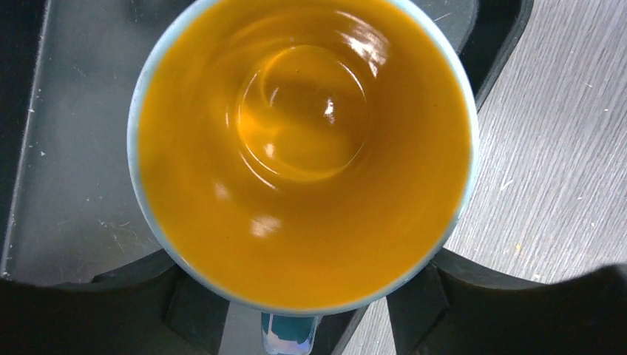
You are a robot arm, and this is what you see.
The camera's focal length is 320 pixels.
Q: Can you measure the spot at pixel (558,197) to the spot at pixel (273,205)?
a. 162.6 centimeters
b. 80.6 centimeters
c. 19.8 centimeters
d. 40.0 centimeters
A: c. 19.8 centimeters
Q: Can you measure the spot at pixel (126,254) to the spot at pixel (279,228)?
a. 15.6 centimeters
b. 7.5 centimeters
c. 1.7 centimeters
d. 3.6 centimeters
A: a. 15.6 centimeters
Q: Is the spot at pixel (154,200) in front of the spot at pixel (279,228), as seen from the camera?
a. Yes
b. No
A: a. Yes
Q: Quick one: the spot at pixel (558,197) nearer the lens than the spot at pixel (409,276)?
a. Yes
b. No
A: b. No
Q: How far off is the spot at pixel (396,155) from the spot at pixel (154,200)?
a. 7.1 centimeters
b. 23.8 centimeters
c. 15.9 centimeters
d. 10.6 centimeters
A: a. 7.1 centimeters
Q: I want to know how far the spot at pixel (273,205) is from the camera.
a. 17.2 centimeters
b. 11.3 centimeters
A: b. 11.3 centimeters
